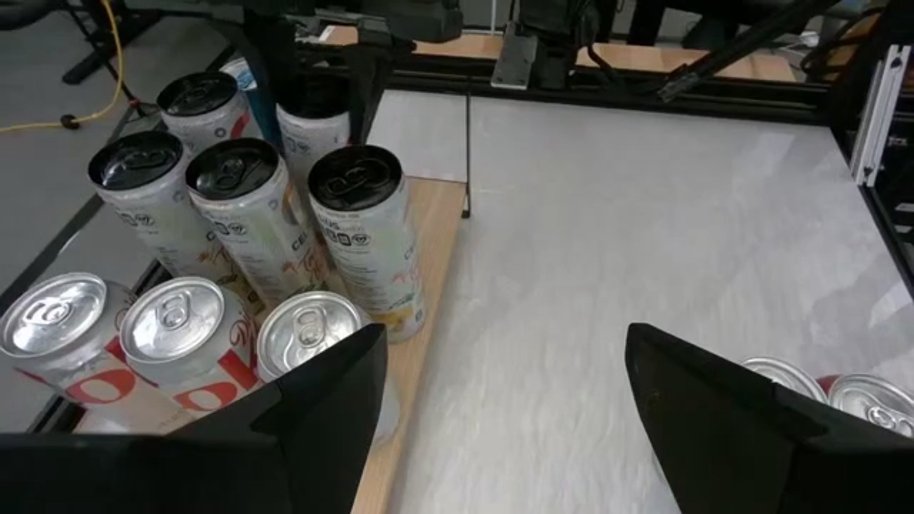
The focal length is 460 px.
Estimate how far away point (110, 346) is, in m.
0.250
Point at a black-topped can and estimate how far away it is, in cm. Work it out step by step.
Pixel: (246, 197)
Opposite edges: (221, 238), (300, 202)
Apparent span = √((300 - 221)² + (238 - 202)²) = 87 px
True span ≈ 5.2 cm
Distance from the camera = focal length · true span / apparent span = 460 · 5.2 / 87 = 27.5 cm
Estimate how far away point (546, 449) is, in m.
0.361
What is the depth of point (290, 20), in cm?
29.5
